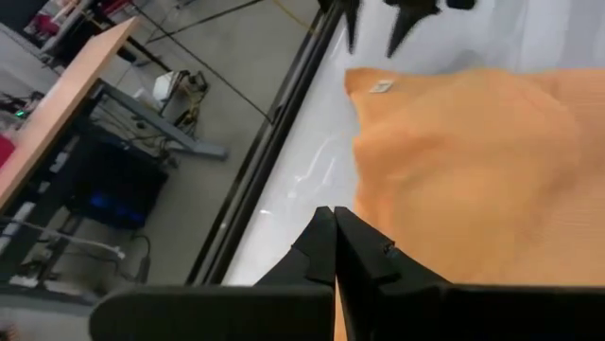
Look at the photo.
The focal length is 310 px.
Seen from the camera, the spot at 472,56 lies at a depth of 0.37 m.
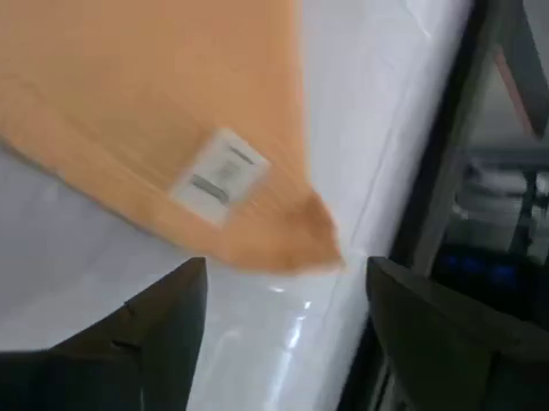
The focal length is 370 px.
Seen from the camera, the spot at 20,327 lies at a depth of 0.11 m.
